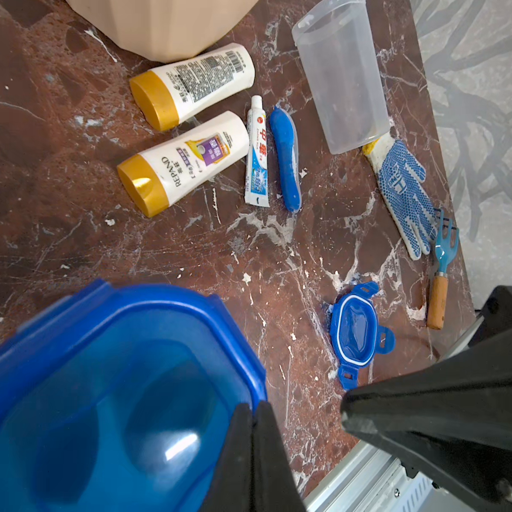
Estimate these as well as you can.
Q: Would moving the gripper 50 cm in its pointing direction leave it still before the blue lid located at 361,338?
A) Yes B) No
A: B) No
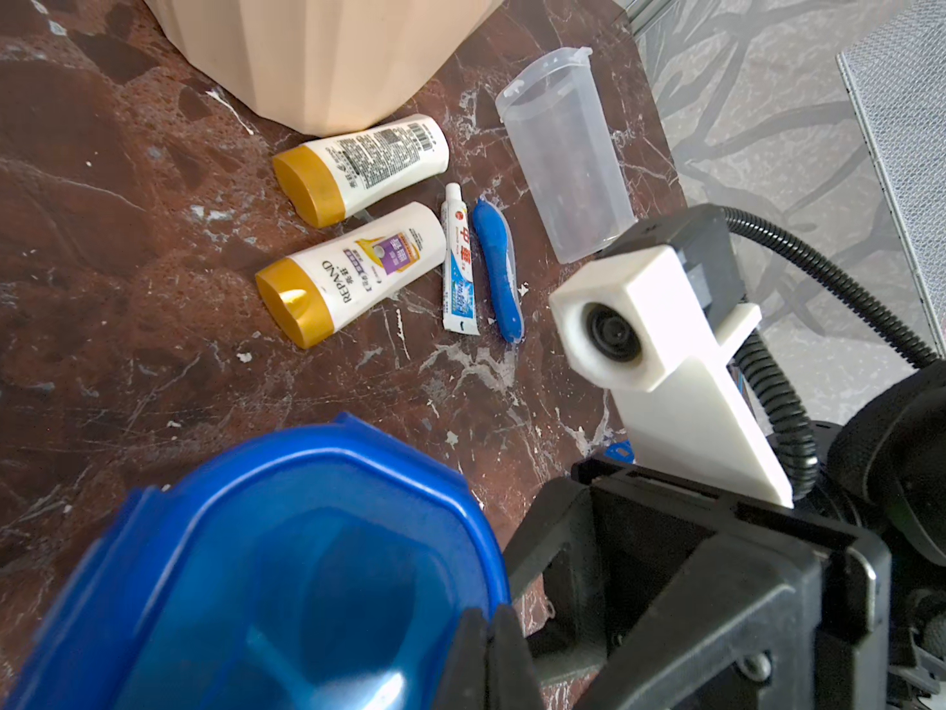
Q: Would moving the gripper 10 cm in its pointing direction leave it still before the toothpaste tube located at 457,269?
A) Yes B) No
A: A) Yes
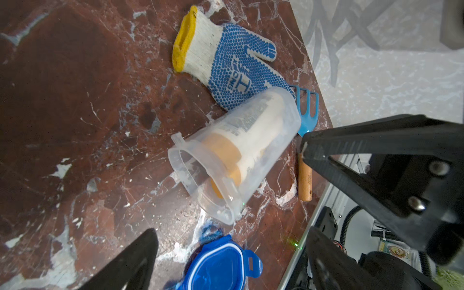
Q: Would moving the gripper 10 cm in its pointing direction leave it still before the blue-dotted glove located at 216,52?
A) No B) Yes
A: B) Yes
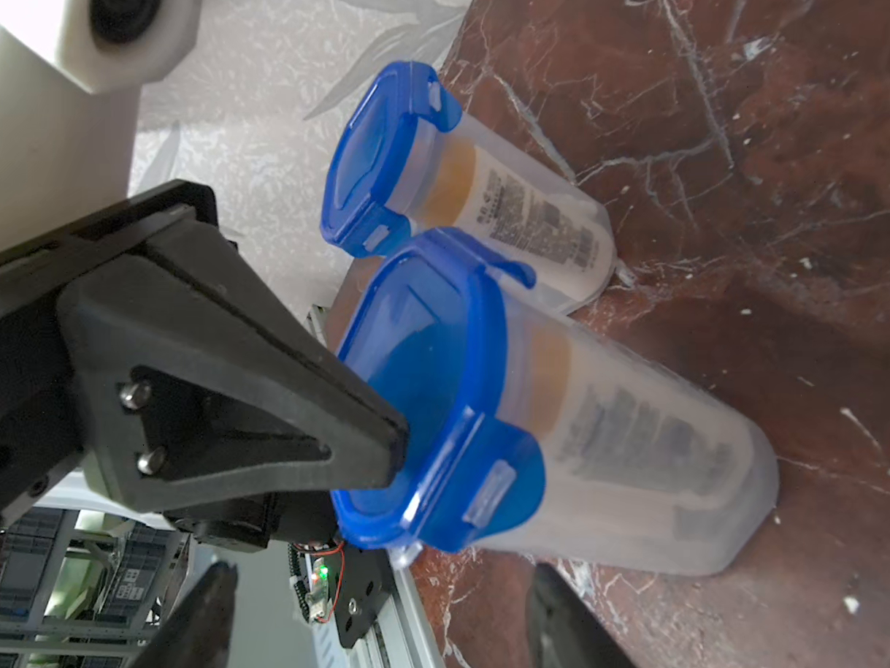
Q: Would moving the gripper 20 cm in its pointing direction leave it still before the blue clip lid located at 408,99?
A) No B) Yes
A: A) No
